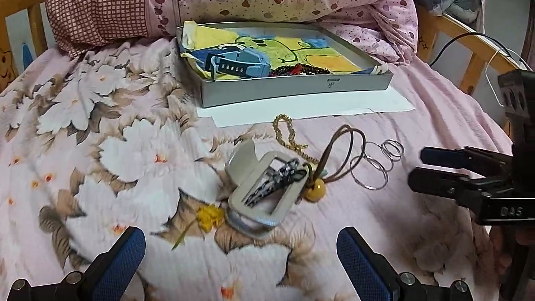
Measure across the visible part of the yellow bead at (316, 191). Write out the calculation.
Real size ≈ 1.9 cm
Edge pixels: (309, 201), (324, 182)
Size in the image = sqrt((324 - 309)^2 + (201 - 182)^2) = 24 px
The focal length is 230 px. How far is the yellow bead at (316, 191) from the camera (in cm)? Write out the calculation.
Depth = focal length * real size / size in the image = 230 * 1.9 / 24 = 18.2 cm
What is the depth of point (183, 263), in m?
0.130
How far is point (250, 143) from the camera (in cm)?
15.8
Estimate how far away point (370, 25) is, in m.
0.462
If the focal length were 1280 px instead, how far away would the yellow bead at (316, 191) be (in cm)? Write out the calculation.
Depth = focal length * real size / size in the image = 1280 * 1.9 / 24 = 101.3 cm
